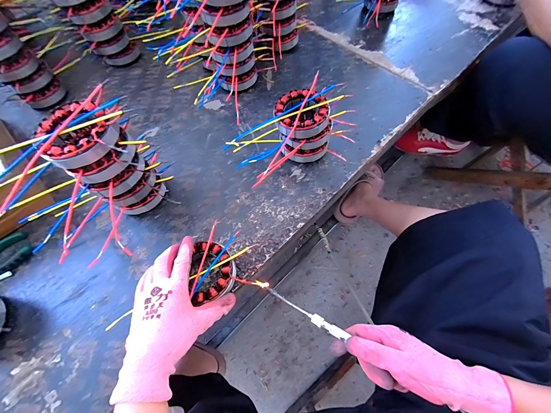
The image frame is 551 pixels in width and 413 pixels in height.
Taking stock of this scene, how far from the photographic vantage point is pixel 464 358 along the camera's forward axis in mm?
372

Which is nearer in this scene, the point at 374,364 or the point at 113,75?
the point at 374,364

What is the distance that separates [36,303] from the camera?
1.160 ft

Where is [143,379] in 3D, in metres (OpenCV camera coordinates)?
(-0.123, 0.161, 0.228)

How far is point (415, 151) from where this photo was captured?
0.902 m

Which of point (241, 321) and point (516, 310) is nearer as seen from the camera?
point (516, 310)

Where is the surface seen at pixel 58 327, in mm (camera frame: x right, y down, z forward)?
(-298, 166, 337)

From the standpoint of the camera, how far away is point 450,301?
0.410 meters

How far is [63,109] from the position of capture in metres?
0.302

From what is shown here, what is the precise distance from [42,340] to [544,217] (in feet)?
4.764

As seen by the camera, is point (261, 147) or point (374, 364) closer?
point (374, 364)

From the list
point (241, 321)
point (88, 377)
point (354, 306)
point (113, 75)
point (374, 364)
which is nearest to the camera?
point (374, 364)

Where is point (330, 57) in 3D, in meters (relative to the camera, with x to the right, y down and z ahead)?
(0.128, -0.349, 0.574)

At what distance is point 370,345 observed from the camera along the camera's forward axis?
0.908 feet

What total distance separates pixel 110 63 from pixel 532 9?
3.208ft

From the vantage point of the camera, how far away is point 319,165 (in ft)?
1.463

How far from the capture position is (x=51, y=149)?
0.270 m

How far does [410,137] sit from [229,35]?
2.429 ft

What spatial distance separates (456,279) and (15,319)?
679 mm

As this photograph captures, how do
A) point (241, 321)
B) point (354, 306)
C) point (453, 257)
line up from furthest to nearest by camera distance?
point (354, 306)
point (241, 321)
point (453, 257)

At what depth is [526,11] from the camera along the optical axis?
1.828ft

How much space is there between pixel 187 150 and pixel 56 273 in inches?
11.26

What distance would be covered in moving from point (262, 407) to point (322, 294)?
386 mm
